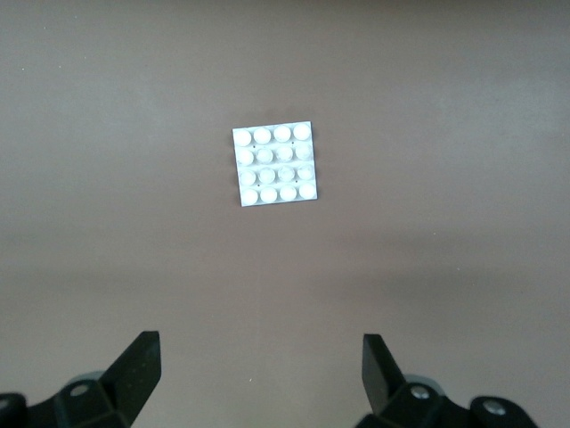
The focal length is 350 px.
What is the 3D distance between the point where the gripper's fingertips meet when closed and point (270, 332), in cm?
47.7

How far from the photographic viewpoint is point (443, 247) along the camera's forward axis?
593 mm

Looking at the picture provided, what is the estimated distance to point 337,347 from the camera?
620 mm

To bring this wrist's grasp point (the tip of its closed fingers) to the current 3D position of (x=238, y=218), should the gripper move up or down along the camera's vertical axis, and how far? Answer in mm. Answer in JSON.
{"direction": "up", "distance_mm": 55}

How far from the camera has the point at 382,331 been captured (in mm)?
615

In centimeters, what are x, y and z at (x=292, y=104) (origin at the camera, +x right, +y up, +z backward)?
(0.8, 18.0, -56.0)

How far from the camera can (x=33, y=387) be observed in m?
0.631

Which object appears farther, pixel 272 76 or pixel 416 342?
pixel 416 342

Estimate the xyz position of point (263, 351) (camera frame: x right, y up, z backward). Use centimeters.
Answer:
(-4.4, -24.6, -62.2)

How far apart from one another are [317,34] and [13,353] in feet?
2.524

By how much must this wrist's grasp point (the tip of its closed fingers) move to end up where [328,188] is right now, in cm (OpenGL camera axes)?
(7.9, 10.5, -41.6)

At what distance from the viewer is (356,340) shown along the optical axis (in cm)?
61.8

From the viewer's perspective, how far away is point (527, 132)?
56.5cm

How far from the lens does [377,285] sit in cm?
60.3

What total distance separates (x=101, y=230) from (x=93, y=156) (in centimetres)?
12.5

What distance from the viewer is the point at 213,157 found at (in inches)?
22.52

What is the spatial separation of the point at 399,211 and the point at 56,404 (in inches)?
21.74

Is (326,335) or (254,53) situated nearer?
(254,53)

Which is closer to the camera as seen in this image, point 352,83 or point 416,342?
point 352,83

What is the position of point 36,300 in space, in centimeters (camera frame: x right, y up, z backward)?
(-44.7, -15.2, -60.7)

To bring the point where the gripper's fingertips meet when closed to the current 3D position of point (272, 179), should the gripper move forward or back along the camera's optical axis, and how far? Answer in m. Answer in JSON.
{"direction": "forward", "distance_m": 0.401}

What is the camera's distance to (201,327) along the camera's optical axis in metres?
0.615

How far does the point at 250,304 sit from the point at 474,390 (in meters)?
0.441

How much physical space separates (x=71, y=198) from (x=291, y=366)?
19.04 inches

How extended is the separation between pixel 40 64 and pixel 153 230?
31.9 centimetres
